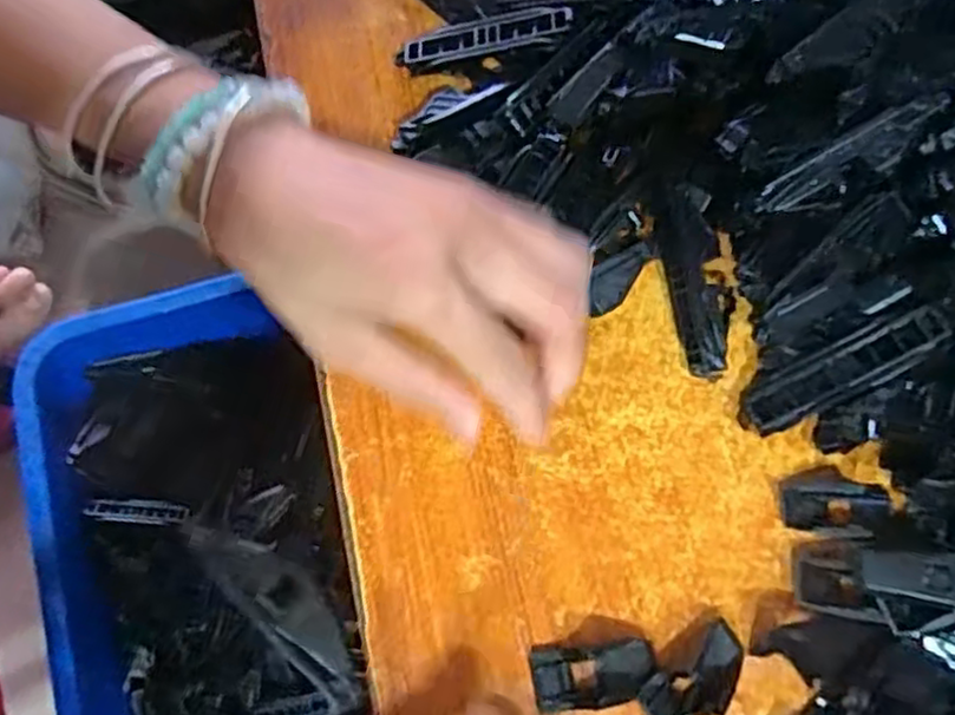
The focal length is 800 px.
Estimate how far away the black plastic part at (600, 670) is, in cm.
26.8
